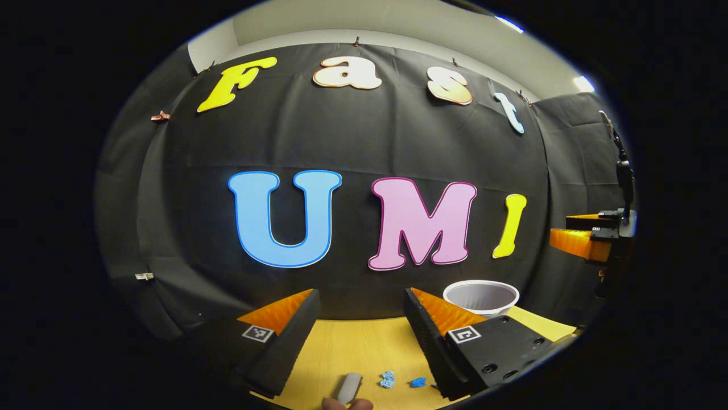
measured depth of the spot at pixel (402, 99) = 19.1 in
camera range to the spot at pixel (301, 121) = 18.0 in
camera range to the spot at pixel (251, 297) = 18.4 in
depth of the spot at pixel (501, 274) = 22.0 in
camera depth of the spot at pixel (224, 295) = 17.7 in
